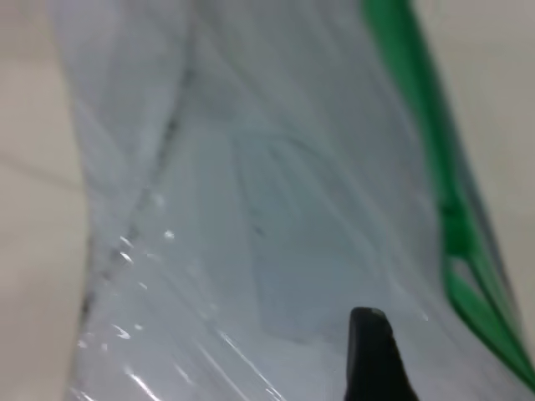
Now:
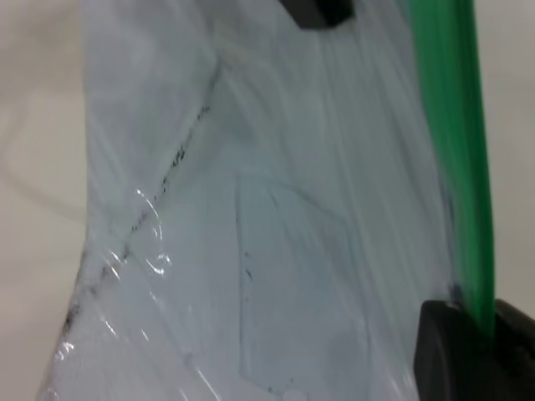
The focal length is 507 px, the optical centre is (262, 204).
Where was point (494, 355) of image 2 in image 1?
on the gripper
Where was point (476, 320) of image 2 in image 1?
on the gripper
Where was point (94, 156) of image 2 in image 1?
[77, 141]
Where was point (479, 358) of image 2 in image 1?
on the gripper
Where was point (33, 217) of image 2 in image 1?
[20, 200]
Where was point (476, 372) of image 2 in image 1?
on the gripper
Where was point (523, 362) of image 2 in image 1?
on the gripper
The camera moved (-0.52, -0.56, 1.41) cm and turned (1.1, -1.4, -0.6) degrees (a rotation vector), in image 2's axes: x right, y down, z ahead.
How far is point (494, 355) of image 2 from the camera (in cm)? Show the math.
Same point in image 1: it moves with the camera, so can't triangulate
Depth by eye: about 10.2 cm
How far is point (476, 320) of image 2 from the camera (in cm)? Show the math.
Same point in image 1: it moves with the camera, so can't triangulate
Depth by eye: about 11.5 cm
